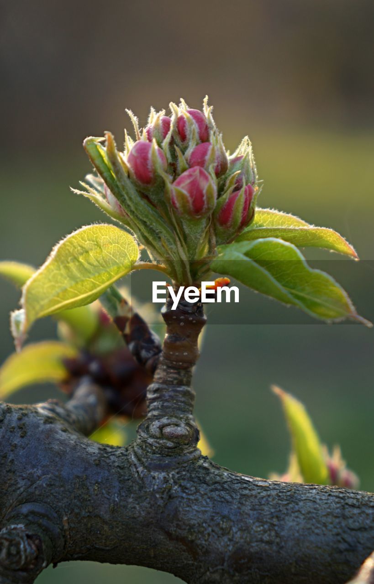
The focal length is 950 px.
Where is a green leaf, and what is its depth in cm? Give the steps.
Location: (286, 277)
Endpoints: (220, 247), (370, 323)
Span in the image = sqrt((370 - 220)^2 + (323 - 247)^2) = 168 px
Physical span: about 2.5 cm
Depth = focal length * physical span / span in the image = 950 * 2.5 / 168 = 14.1 cm
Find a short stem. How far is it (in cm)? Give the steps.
Location: (173, 392)
Endpoints: (162, 466), (186, 300)
Span in the image = sqrt((186 - 162)^2 + (466 - 300)^2) = 168 px
Physical span: about 3.0 cm
Depth = focal length * physical span / span in the image = 950 * 3.0 / 168 = 17.0 cm
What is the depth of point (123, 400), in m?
0.24
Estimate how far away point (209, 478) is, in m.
0.16
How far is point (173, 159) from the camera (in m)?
0.16
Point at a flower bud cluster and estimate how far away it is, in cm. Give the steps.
Location: (181, 179)
Endpoints: (97, 148), (254, 206)
Span in the image = sqrt((254 - 97)^2 + (206 - 148)^2) = 167 px
Physical span: about 2.7 cm
Depth = focal length * physical span / span in the image = 950 * 2.7 / 167 = 15.4 cm
